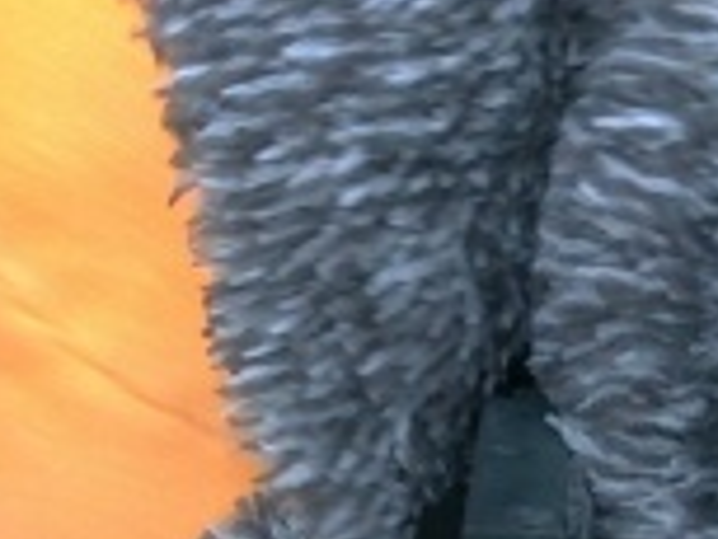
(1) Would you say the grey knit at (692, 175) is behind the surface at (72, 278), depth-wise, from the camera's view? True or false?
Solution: False.
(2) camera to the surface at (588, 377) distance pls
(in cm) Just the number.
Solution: 8.4
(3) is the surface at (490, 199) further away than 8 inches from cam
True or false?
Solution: False.
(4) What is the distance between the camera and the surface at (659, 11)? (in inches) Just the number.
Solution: 3.2
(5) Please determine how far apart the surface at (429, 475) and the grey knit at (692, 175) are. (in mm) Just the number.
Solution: 35
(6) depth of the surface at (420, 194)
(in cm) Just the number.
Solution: 8.6
